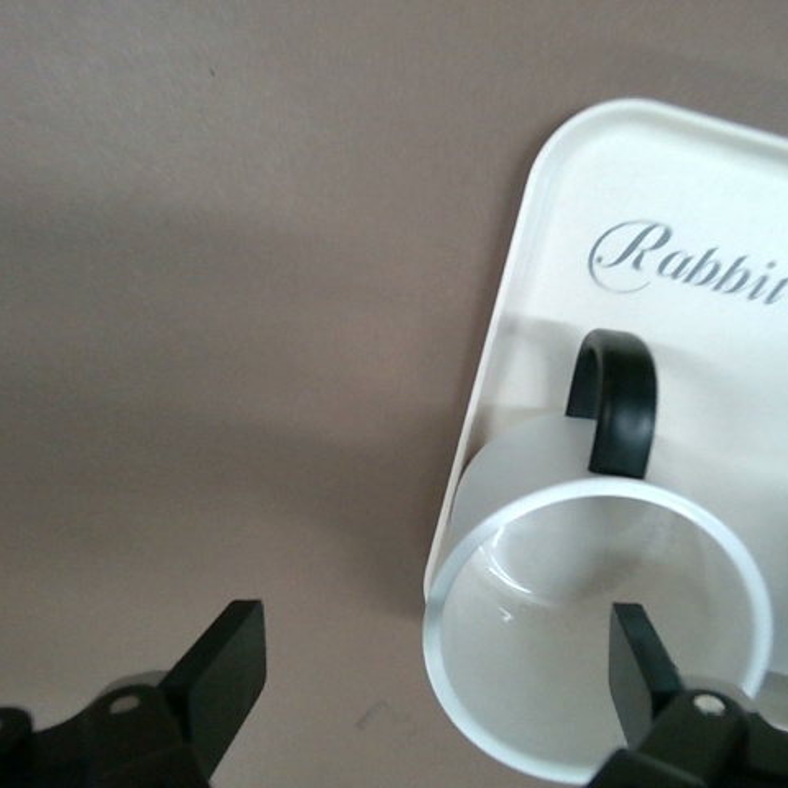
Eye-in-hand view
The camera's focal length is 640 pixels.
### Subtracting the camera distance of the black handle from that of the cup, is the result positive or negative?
Positive.

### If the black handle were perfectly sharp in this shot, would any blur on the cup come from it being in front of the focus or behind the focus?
Behind the focus.

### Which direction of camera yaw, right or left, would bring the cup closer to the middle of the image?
Right.

